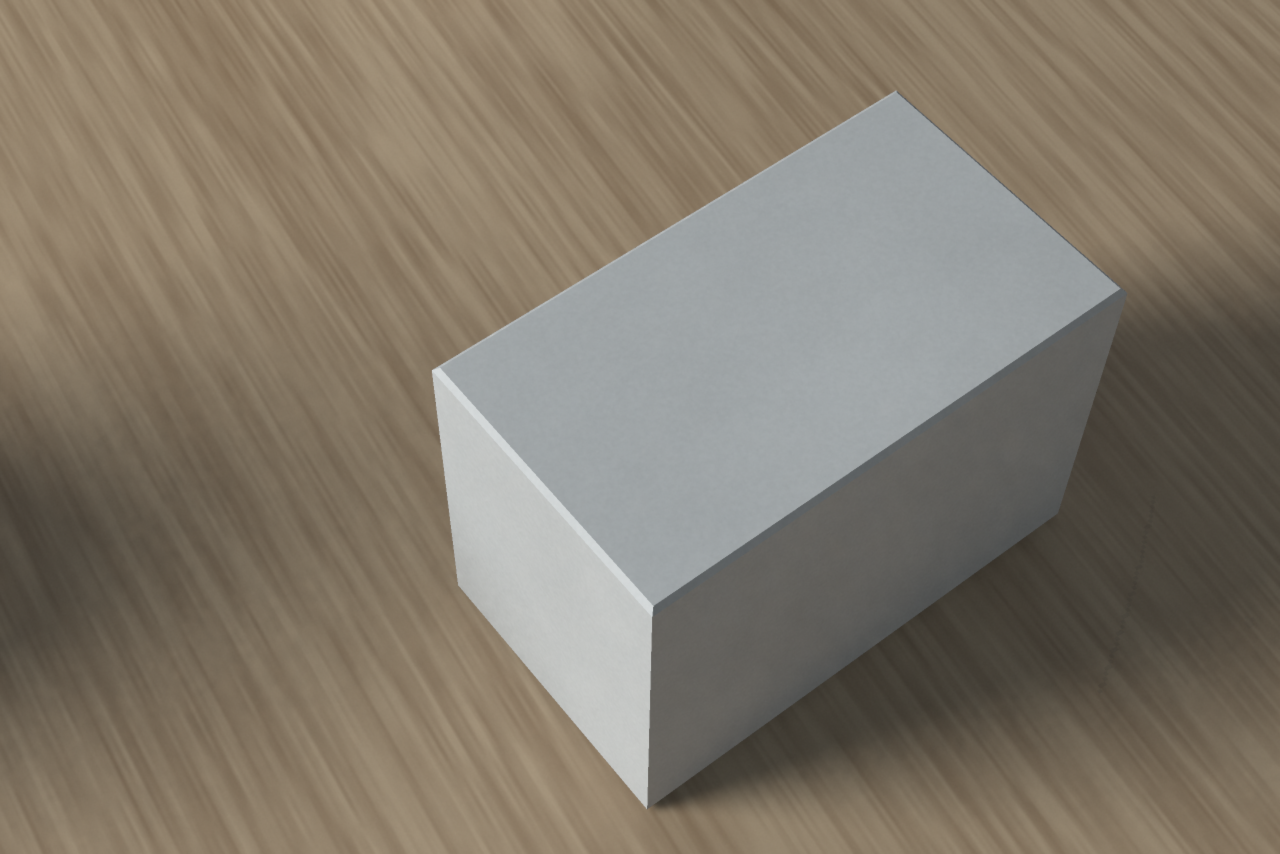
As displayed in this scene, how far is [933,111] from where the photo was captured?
38.8 cm

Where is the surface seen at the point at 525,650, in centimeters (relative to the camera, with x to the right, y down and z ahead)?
(-1.7, 3.3, 31.9)

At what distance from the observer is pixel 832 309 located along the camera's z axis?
290mm

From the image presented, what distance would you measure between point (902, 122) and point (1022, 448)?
50mm

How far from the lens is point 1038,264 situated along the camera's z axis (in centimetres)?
29.4

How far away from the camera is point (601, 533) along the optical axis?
27.0 centimetres

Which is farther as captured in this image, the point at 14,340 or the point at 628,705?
the point at 14,340

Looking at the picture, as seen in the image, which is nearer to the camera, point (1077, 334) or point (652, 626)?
point (652, 626)

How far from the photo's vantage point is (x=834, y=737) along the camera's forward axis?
318mm

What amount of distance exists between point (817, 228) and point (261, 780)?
0.113 m

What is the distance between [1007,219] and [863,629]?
0.064 metres

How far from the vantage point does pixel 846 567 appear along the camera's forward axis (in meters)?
0.295

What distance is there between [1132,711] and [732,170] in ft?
0.394

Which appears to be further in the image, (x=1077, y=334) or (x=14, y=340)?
(x=14, y=340)

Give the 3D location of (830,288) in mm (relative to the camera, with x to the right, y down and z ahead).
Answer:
(26, -19, 292)

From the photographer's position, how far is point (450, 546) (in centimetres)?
33.6

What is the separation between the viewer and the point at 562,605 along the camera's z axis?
0.957 feet
